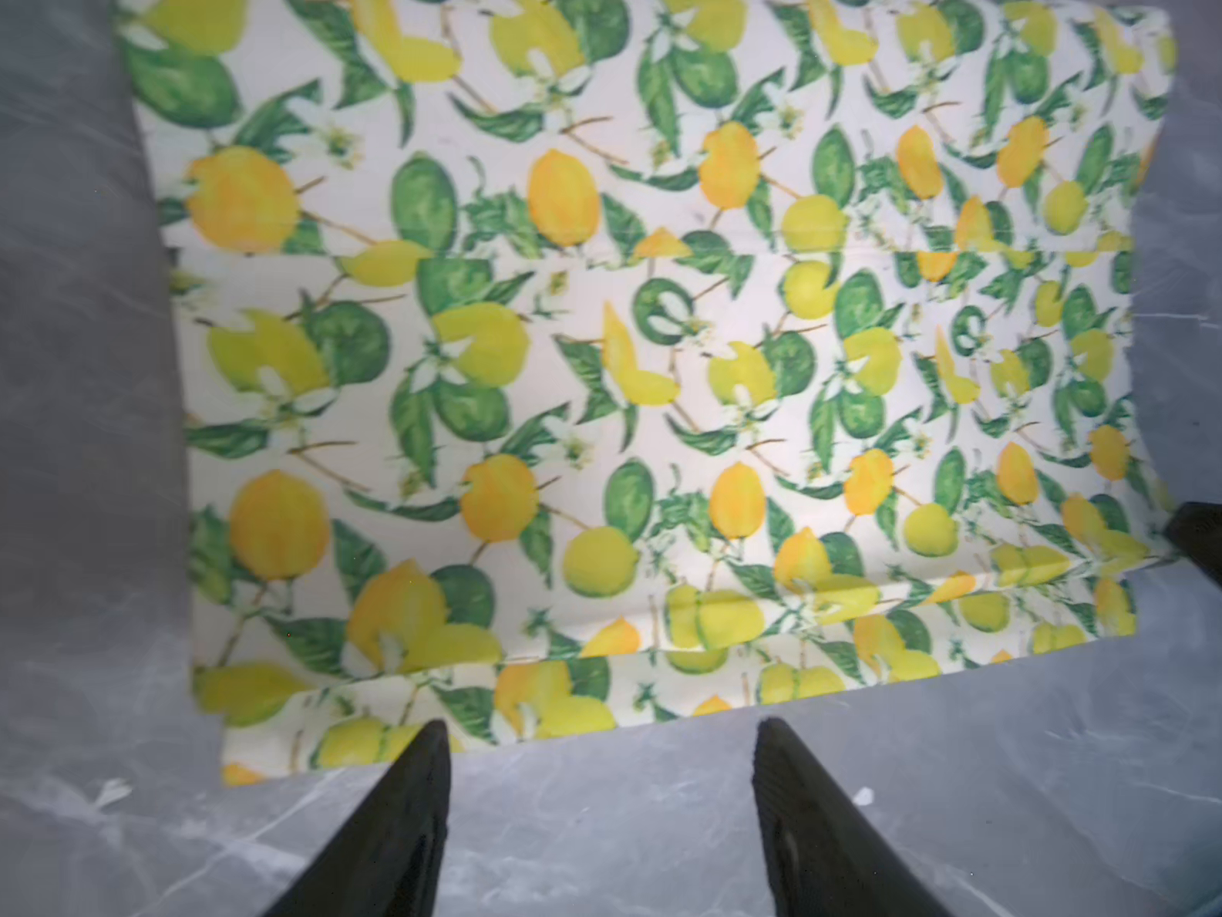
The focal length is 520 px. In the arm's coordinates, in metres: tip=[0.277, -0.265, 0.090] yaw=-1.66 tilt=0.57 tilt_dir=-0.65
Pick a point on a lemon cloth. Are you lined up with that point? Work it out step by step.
Lemon cloth: pixel (653, 300)
Where the gripper would land: (538, 648)
Gap right in the picture ≈ 0.037 m
Gap up in the picture ≈ 0.096 m
Picture right, in the arm's axes = (cos(yaw), sin(yaw)) = (cos(-1.66), sin(-1.66)) = (-0.089, -0.996)
Picture up, in the arm's axes = (-sin(yaw), cos(yaw)) = (0.996, -0.089)
Move = gap right · picture right + gap up · picture up = 0.037 · (-0.089, -0.996) + 0.096 · (0.996, -0.089) = (0.092, -0.045) m
New position = tip + move = (0.277, -0.265) + (0.092, -0.045) = (0.369, -0.310) m
Distance to move = √(0.092² + (-0.045)²) = 0.102 m
Lined up (within 0.02 m)? 0.102 ≥ 0.02, so no
